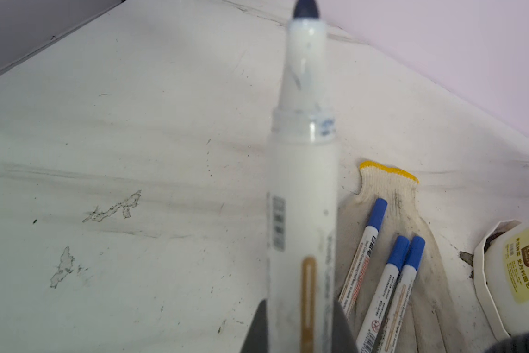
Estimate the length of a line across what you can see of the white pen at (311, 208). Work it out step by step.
Physical size: about 1.2 cm
Opposite edges: (267, 208), (336, 208)
Size in pixels = 336 - 267 = 69 px
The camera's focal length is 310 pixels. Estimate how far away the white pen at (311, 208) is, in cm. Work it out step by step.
Distance = focal length * physical size / size in pixels = 310 * 1.2 / 69 = 5.4 cm
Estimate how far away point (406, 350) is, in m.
0.279
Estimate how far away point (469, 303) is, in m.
0.328
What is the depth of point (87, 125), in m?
0.307
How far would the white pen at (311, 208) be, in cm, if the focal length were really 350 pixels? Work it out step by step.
Distance = focal length * physical size / size in pixels = 350 * 1.2 / 69 = 6.1 cm
